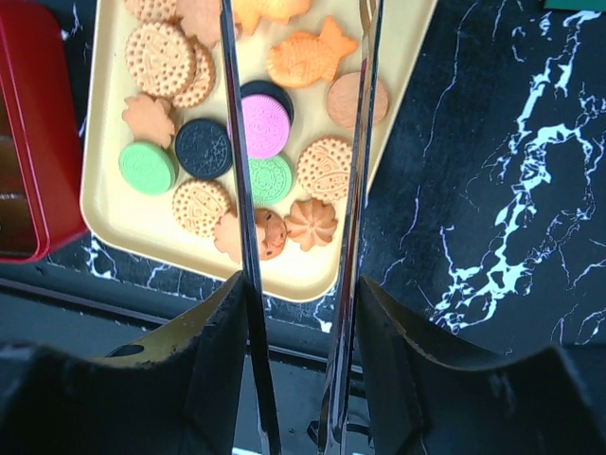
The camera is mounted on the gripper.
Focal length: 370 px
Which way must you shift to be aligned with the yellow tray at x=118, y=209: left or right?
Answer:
Left.
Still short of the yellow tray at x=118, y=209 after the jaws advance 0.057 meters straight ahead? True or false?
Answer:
True.
